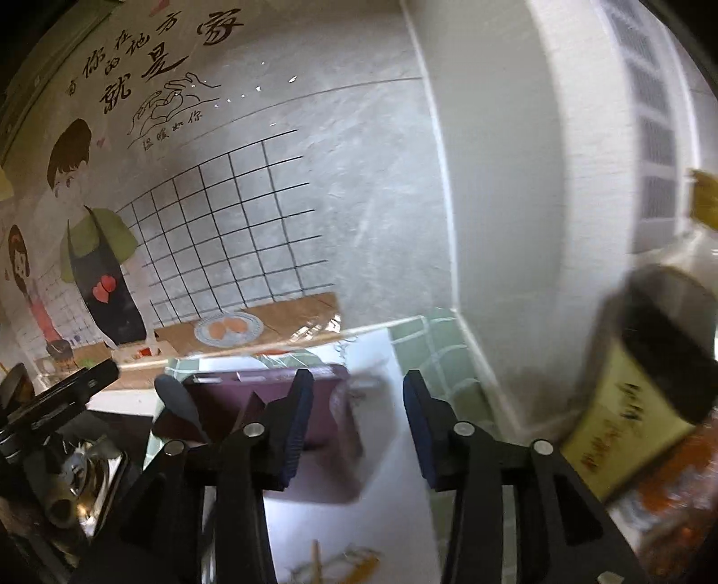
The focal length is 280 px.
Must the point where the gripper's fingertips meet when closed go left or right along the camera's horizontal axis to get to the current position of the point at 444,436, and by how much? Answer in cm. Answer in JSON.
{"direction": "right", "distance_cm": 2.5}

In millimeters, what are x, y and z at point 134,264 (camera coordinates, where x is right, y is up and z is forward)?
(-324, 59, 300)

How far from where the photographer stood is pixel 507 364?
0.688 feet

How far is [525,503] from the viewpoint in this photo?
5.0 centimetres

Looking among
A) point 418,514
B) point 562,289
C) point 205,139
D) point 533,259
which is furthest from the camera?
point 205,139

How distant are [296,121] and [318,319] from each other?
23.8cm

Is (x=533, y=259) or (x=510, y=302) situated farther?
(x=510, y=302)

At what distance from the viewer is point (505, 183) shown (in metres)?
0.153

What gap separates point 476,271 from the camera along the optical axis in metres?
0.253

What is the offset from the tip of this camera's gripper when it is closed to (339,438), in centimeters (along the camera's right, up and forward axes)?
(-1.4, -5.4, 4.3)

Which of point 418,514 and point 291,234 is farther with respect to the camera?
point 291,234

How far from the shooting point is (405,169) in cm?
26.4

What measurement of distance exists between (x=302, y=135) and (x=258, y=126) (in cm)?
5.0

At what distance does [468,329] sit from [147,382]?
0.553 meters

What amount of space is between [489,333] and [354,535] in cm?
23.0

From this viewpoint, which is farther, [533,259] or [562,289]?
[533,259]

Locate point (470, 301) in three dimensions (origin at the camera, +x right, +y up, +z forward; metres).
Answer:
(0.125, 0.004, 0.290)

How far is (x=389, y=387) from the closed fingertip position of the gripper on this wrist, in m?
0.201

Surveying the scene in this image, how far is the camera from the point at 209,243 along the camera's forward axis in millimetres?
296

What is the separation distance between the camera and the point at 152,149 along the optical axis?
0.227m

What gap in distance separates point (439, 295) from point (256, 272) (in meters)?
0.228

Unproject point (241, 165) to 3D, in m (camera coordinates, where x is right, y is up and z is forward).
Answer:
(-0.127, 0.151, 0.254)

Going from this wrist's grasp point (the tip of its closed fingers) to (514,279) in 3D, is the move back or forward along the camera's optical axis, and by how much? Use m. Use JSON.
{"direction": "forward", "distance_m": 0.048}

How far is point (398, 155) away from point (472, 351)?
22.6cm

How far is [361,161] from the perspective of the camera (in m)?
0.260

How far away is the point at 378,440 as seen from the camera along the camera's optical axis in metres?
0.268

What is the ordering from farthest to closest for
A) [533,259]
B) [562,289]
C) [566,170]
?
[533,259] → [562,289] → [566,170]
